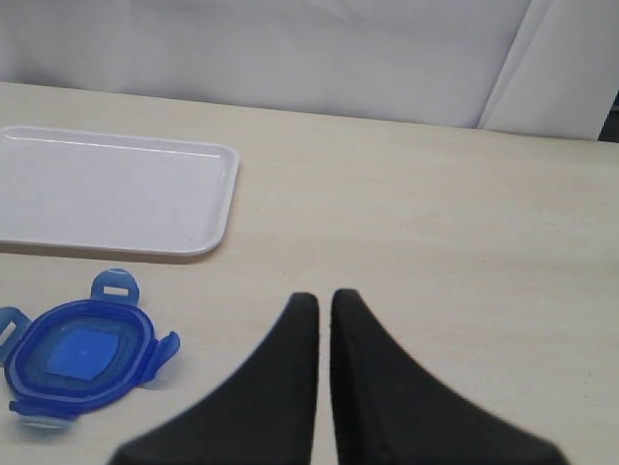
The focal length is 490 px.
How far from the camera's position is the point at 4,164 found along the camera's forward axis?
19.64 inches

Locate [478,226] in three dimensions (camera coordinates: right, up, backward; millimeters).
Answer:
(175, 6, -514)

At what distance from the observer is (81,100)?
645 millimetres

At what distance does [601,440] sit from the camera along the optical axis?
1.084ft

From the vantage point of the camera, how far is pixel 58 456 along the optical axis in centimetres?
28.0

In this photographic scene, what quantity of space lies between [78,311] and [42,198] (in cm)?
16.5

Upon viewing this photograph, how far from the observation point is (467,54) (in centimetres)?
67.0

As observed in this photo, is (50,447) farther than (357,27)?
No

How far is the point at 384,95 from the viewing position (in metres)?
0.704

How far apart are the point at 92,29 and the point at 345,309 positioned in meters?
0.673

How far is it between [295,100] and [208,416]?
2.221 feet

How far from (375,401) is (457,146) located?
2.110ft

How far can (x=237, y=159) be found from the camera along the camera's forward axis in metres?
0.551

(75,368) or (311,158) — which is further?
(311,158)

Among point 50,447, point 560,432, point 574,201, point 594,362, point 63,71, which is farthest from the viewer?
point 63,71

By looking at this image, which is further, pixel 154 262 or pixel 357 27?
pixel 357 27

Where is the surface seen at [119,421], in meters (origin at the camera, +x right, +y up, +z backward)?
(-0.113, -0.112, -0.300)

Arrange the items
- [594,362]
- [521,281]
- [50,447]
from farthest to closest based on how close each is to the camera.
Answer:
1. [521,281]
2. [594,362]
3. [50,447]

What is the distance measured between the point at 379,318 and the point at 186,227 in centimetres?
19.2

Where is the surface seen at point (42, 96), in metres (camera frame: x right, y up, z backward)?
(-0.347, 0.177, -0.639)

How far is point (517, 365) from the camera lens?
37.3cm

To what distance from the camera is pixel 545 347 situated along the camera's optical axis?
1.284 feet
